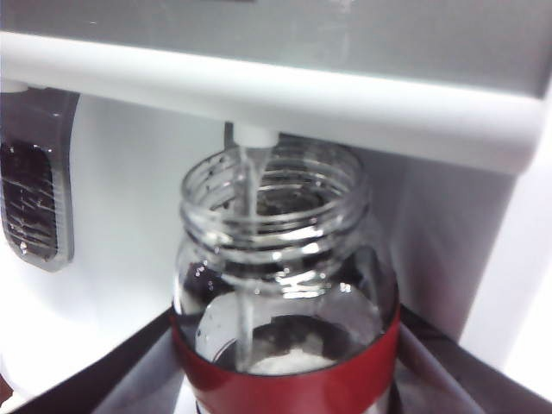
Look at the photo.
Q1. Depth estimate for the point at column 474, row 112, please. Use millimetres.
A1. 65 millimetres

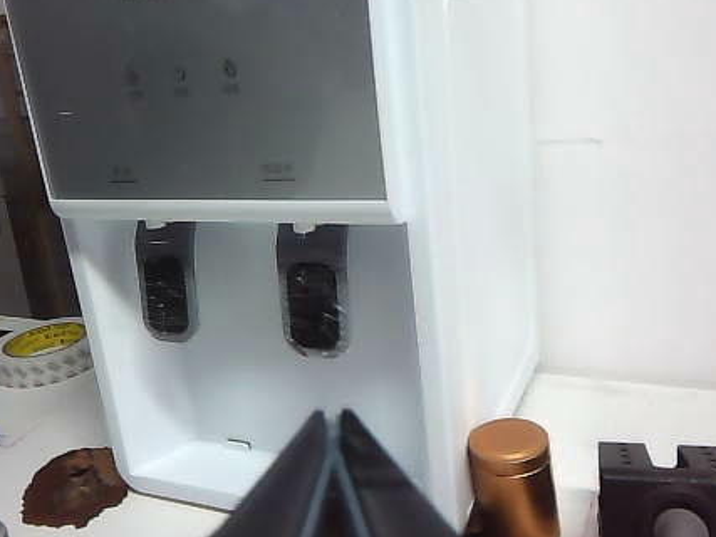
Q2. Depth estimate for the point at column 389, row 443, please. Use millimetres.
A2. 494 millimetres

